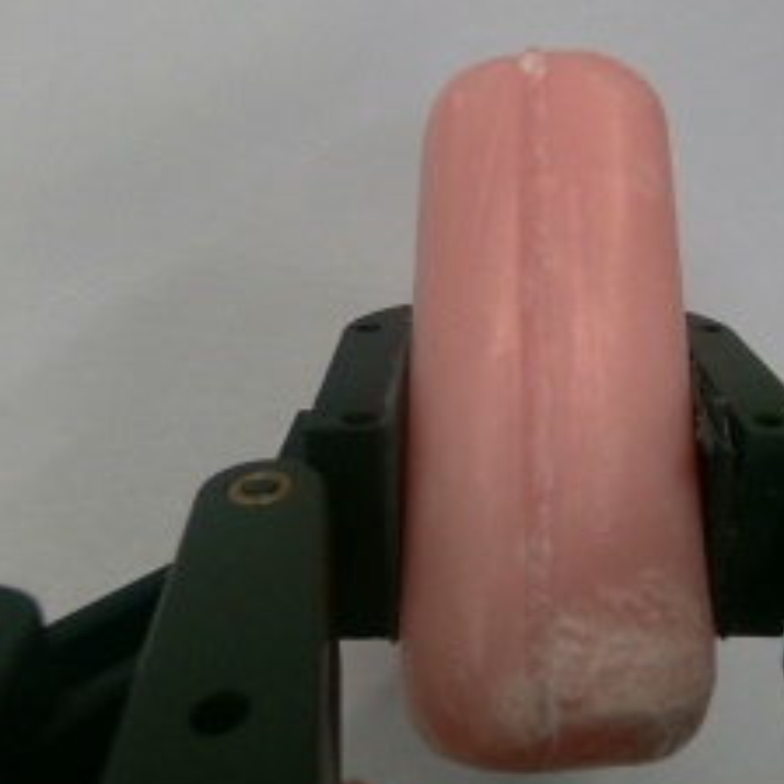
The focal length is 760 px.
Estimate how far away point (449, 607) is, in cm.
7.7
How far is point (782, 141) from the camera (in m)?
0.180
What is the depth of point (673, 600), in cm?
7.6
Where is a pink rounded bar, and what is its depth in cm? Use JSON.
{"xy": [558, 631], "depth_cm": 7.4}
